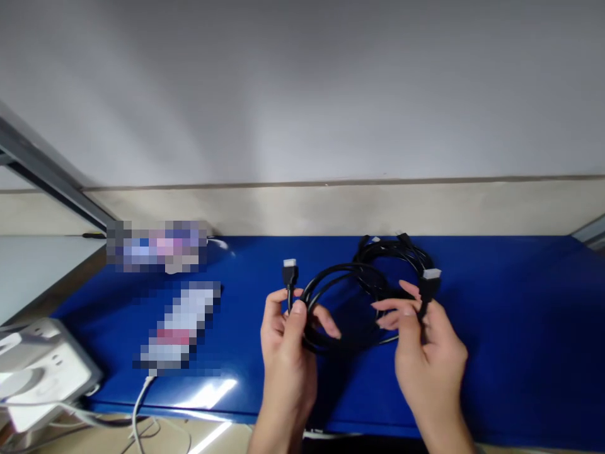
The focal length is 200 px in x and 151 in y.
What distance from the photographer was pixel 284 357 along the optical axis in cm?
18.6

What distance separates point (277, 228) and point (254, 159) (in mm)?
223

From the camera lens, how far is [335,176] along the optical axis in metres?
0.38

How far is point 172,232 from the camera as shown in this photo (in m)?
0.43

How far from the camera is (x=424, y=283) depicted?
0.21 m

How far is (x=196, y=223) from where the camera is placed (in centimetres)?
45.9

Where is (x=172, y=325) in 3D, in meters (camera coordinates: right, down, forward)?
(-0.233, 0.232, 0.347)

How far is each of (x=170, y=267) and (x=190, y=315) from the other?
148 mm

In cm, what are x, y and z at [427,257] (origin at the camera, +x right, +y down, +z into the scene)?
(22.7, 7.4, 36.4)

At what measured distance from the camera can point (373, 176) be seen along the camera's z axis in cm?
38.2

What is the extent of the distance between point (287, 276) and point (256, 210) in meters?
0.27

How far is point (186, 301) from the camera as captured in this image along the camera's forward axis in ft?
1.17

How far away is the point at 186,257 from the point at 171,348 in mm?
228

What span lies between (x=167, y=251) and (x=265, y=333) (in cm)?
33.6

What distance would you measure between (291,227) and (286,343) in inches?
13.29

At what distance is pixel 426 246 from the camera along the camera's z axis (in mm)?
481

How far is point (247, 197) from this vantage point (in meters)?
0.43

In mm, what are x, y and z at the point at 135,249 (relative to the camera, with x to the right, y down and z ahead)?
(-336, 60, 389)
